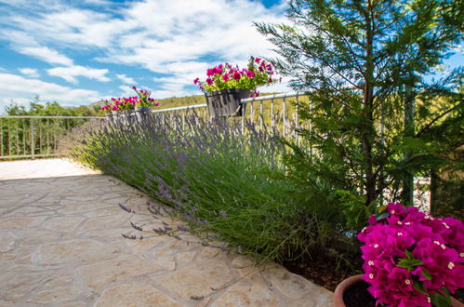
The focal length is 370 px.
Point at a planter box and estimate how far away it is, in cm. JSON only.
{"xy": [226, 102], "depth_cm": 265.2}
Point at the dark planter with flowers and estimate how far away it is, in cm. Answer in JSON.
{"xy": [234, 86], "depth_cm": 263.3}
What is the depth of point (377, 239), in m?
1.01
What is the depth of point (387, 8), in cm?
118.7
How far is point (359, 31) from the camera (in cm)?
123.1
